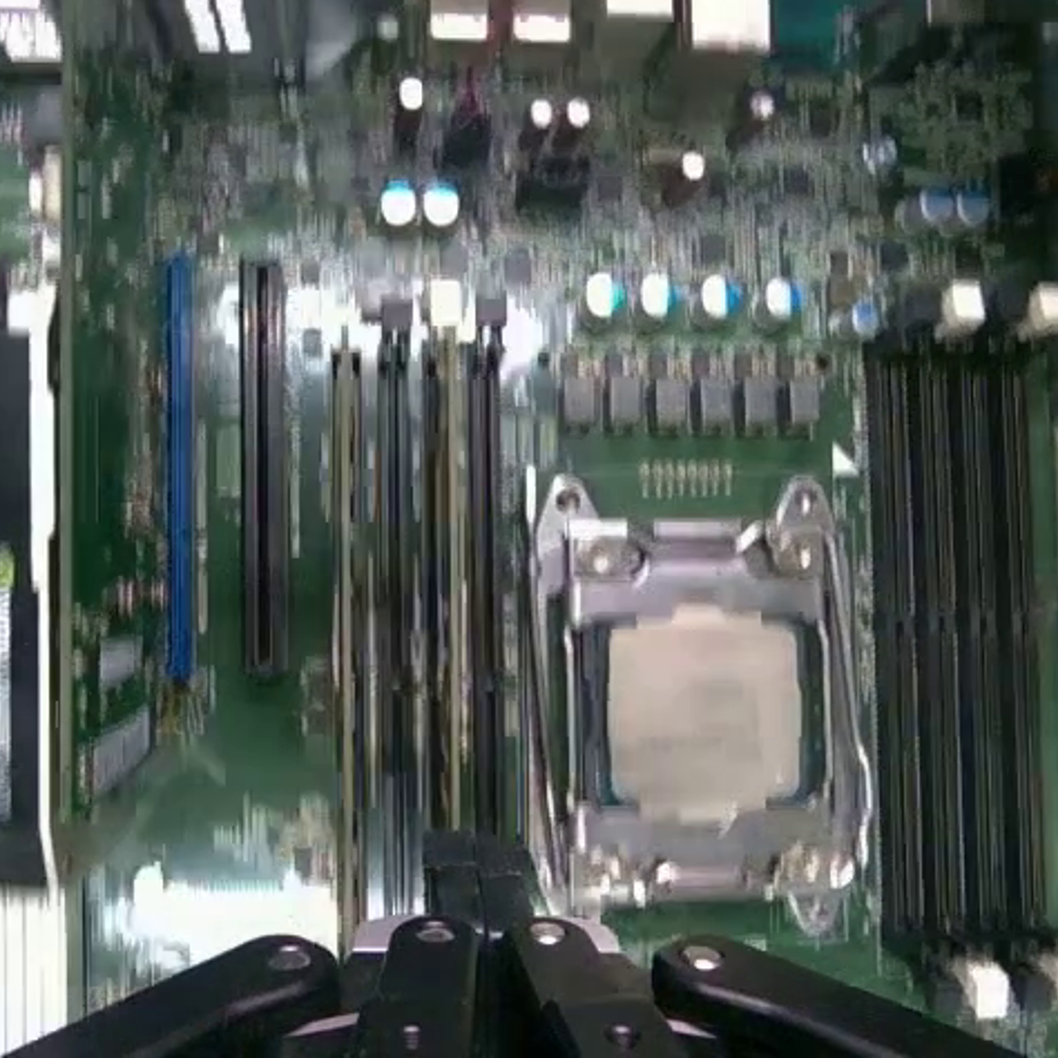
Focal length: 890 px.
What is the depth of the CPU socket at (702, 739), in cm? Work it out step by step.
Physical span ≈ 8.4 cm
Edges: (692, 521), (710, 898)
Apparent span = √((710 − 692)² + (898 − 521)²) = 377 px
Depth = focal length × physical span / apparent span = 890 × 8.4 / 377 = 19.8 cm
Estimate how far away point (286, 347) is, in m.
0.197
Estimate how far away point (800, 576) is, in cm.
19.9
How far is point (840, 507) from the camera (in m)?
0.204
